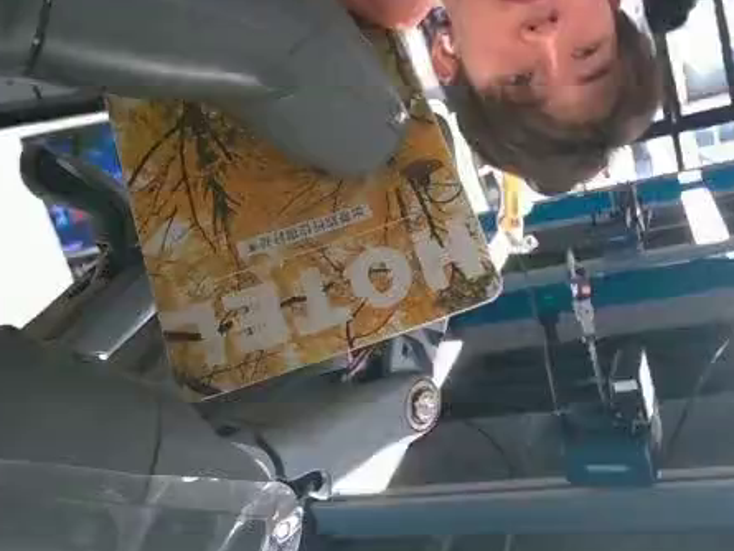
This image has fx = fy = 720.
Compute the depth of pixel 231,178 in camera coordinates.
12.0 cm
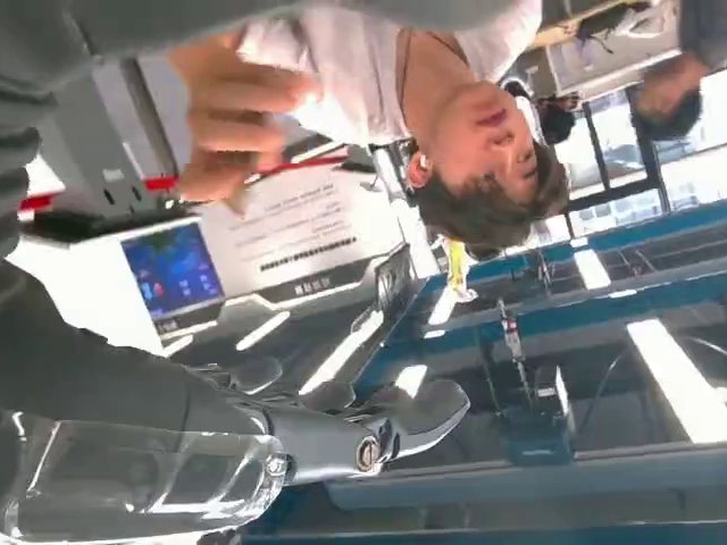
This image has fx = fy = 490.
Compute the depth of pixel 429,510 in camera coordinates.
244.4 cm
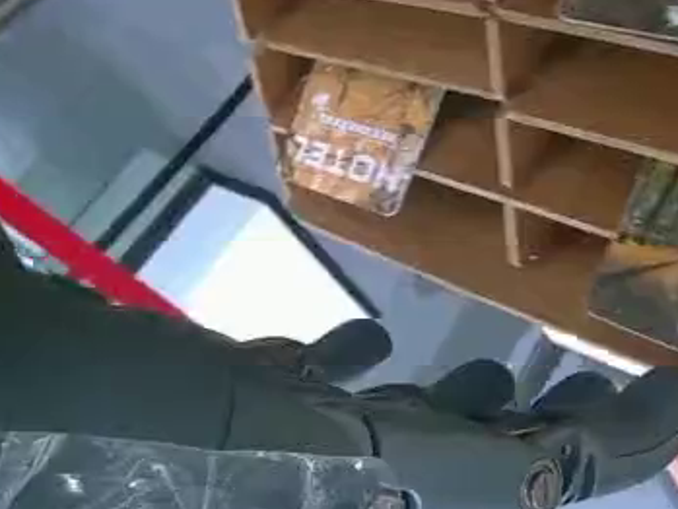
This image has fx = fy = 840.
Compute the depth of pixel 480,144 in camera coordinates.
24.0 cm
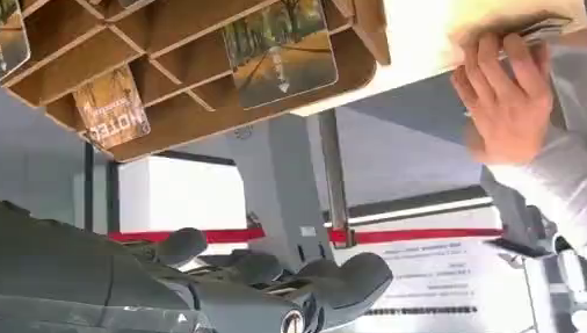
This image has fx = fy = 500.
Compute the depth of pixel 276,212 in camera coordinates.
156.7 cm
